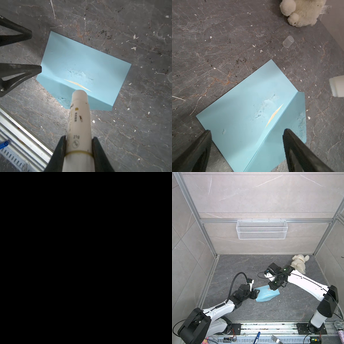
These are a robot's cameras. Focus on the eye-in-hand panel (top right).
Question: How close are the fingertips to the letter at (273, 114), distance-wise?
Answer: Approx. 12.7 cm.

